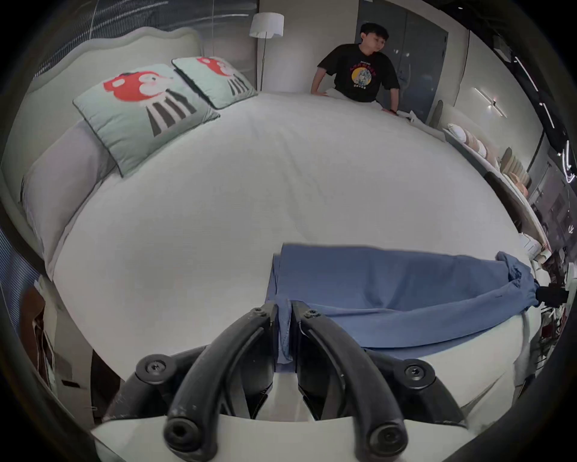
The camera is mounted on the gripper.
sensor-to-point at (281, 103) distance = 0.660m
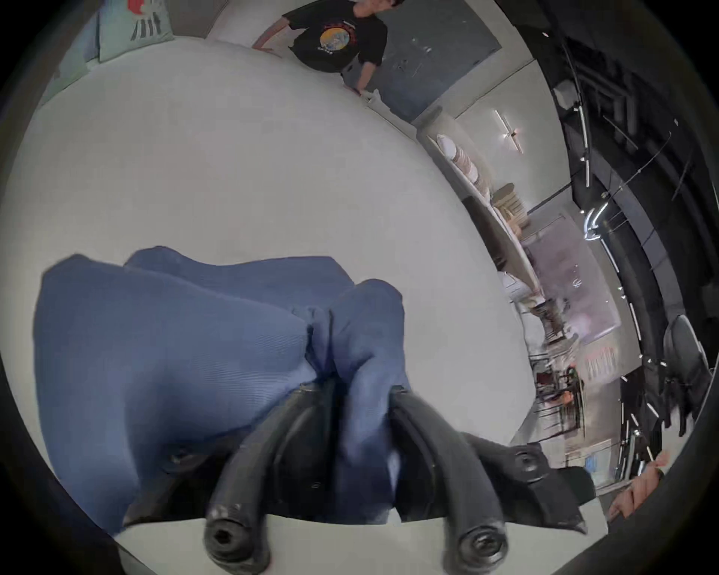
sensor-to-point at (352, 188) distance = 0.272m
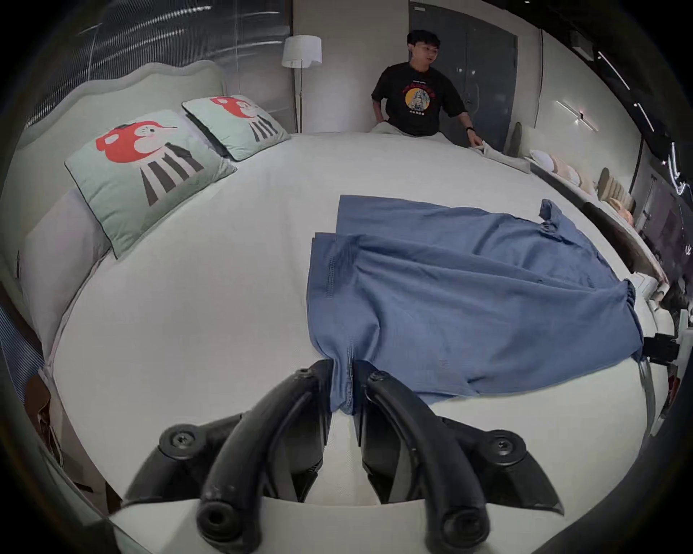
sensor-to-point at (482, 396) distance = 0.129m
